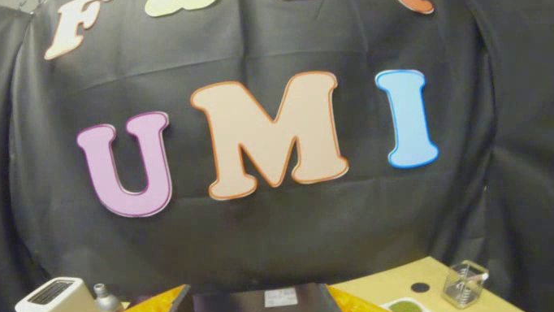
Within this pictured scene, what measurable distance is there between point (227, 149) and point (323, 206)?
29.4 centimetres

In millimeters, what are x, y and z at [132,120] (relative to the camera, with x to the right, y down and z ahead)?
(-373, -115, 620)

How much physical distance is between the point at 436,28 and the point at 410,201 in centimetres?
68.8

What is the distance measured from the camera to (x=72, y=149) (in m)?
0.619

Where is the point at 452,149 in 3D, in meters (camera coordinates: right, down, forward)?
(0.548, -0.041, 0.701)

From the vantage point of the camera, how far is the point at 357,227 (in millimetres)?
674

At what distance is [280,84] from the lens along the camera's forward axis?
0.643 metres

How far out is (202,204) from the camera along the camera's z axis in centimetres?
63.8

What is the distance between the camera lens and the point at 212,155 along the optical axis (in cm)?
63.0

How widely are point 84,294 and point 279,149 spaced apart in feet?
2.157

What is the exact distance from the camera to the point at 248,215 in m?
0.647

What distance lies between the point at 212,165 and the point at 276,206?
0.198 m

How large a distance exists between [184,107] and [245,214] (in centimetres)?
34.2

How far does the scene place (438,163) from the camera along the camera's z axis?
699mm

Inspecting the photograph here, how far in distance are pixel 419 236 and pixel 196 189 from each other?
673mm

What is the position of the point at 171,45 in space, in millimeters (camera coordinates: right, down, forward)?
(-278, -357, 631)

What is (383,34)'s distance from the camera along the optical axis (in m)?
0.676

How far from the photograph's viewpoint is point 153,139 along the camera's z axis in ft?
2.037
